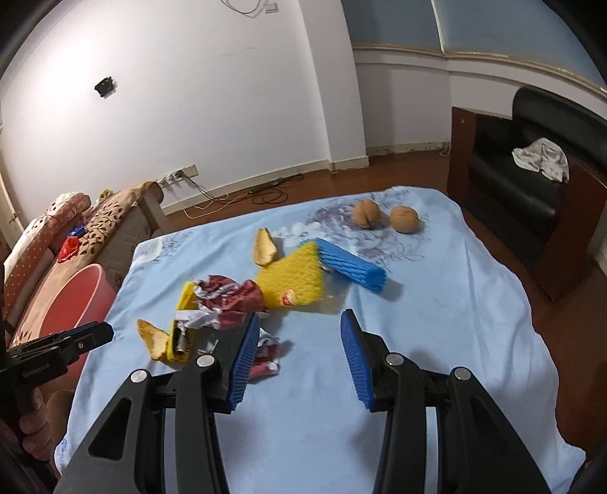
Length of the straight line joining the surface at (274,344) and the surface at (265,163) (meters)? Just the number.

1.67

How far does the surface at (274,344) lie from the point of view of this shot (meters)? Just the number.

0.20

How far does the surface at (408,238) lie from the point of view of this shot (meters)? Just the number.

0.26

